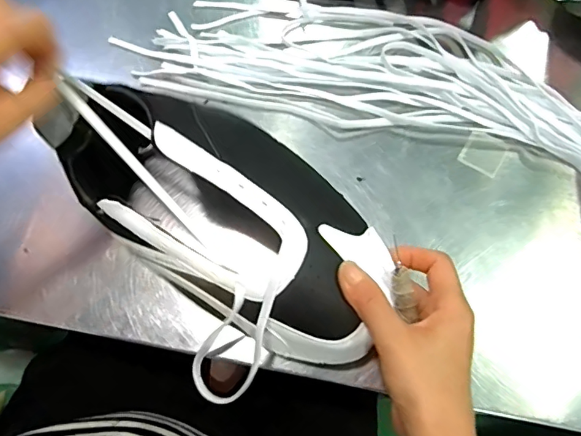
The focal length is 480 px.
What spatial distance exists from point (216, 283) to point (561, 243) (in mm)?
281

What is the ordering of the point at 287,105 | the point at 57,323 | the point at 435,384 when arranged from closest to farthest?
the point at 435,384 → the point at 57,323 → the point at 287,105

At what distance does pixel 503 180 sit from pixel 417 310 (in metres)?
0.160

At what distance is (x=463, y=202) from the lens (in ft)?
1.301

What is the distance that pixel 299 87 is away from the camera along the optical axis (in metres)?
0.428

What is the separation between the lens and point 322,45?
1.455 ft

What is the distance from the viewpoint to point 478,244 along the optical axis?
1.271 feet

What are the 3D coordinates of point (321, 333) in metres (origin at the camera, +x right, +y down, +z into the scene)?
(0.020, 0.074, 0.306)

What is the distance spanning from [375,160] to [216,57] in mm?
175

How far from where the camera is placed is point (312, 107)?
42.4cm

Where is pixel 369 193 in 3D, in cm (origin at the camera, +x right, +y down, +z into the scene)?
(6.6, -2.0, 40.2)

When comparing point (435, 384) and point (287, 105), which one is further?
point (287, 105)

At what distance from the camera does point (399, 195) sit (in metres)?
0.401

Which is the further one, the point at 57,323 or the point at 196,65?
the point at 196,65

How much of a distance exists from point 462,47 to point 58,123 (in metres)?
0.351

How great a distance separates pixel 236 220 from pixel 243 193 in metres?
0.085

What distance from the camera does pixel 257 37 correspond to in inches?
17.70

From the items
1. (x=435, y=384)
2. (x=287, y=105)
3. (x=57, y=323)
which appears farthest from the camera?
(x=287, y=105)

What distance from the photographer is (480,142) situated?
1.344 ft

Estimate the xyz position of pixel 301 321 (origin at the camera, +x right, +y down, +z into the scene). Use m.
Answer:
(0.007, 0.068, 0.311)

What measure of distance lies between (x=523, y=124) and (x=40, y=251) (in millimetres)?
423

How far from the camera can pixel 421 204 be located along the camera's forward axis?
1.305 feet
